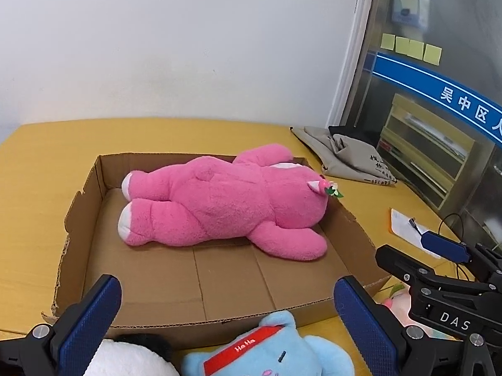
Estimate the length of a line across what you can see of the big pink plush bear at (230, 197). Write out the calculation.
Physical size ≈ 36.5 cm
Endpoints: (121, 187), (327, 206)
Apparent size = √((327 − 121)² + (206 − 187)²) = 207 px
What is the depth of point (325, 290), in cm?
37.8
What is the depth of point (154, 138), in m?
0.735
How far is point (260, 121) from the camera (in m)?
1.011
